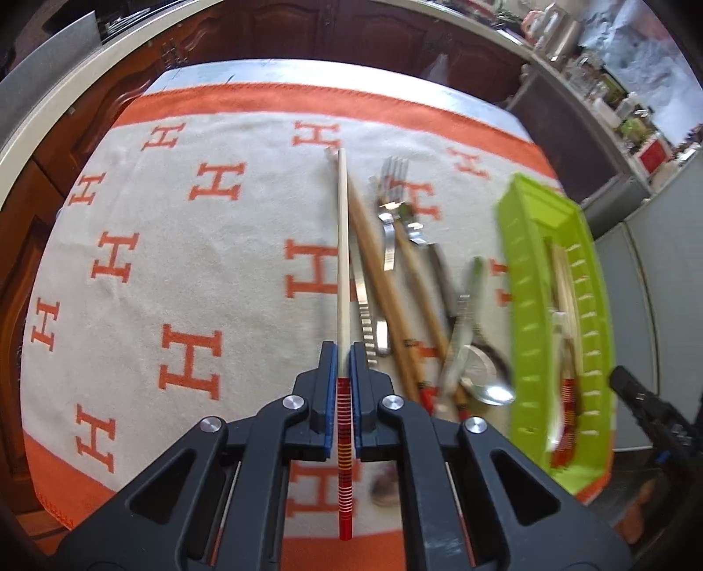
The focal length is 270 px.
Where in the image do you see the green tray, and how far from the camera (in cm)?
(514, 281), 20.7 cm

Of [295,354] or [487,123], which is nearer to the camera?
[295,354]

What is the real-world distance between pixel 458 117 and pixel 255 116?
275 mm

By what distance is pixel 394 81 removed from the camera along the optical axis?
0.336 metres

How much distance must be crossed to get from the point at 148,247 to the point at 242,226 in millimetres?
82

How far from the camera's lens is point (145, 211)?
18.3 centimetres

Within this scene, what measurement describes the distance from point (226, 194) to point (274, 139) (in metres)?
0.080

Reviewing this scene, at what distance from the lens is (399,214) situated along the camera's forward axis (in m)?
0.209

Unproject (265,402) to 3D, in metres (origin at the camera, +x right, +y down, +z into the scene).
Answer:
(-0.049, 0.078, 0.149)

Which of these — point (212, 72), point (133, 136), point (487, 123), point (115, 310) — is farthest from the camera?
point (487, 123)

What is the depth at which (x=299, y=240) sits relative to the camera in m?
0.196

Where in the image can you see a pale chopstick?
(342, 246)

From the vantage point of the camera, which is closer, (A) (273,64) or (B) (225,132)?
(B) (225,132)

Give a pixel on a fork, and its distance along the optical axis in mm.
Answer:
[392,185], 233 mm

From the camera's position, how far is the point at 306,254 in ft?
0.630

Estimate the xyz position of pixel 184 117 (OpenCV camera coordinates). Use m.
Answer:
(-0.187, -0.186, 0.235)

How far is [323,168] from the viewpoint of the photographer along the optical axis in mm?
228

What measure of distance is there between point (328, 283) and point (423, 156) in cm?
17.9

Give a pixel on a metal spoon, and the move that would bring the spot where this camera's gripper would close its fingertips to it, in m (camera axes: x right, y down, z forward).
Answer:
(488, 387), offset (0.101, 0.043, 0.029)

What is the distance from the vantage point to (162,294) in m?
0.161

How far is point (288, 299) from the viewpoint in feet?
0.581
